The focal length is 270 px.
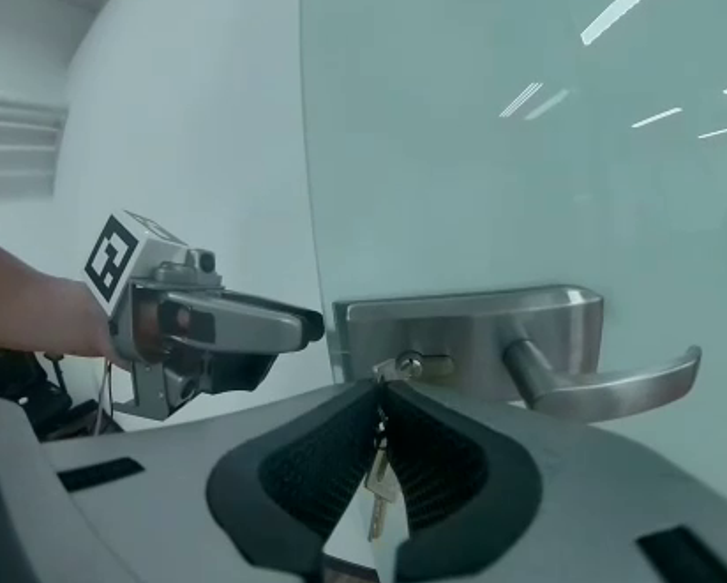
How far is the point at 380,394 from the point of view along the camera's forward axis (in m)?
0.113

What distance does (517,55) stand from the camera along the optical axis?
0.112 metres

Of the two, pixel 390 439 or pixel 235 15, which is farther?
pixel 235 15

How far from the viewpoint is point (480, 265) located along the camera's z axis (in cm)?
15.3

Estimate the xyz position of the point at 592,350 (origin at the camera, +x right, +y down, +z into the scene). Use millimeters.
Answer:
(143, 43, 137)

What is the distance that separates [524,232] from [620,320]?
0.096 m

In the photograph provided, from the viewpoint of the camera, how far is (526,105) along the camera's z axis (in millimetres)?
121

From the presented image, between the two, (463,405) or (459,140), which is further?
(459,140)

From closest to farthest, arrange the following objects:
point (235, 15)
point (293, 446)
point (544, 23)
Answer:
point (293, 446), point (544, 23), point (235, 15)

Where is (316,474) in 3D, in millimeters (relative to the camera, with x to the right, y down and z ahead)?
(-15, 60, 80)

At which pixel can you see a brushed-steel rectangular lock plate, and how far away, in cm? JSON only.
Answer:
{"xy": [489, 322], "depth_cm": 14.4}

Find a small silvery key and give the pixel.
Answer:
(374,492)

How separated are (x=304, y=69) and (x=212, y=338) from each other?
7.64 inches

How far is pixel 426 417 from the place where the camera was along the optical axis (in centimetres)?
8.6

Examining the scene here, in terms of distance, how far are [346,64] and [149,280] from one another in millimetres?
208

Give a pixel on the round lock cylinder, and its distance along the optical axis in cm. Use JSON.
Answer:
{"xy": [413, 364], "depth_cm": 15.8}

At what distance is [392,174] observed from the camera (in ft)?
0.496

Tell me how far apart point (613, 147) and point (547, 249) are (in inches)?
3.27

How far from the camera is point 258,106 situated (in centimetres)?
28.3

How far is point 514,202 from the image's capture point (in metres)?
0.138
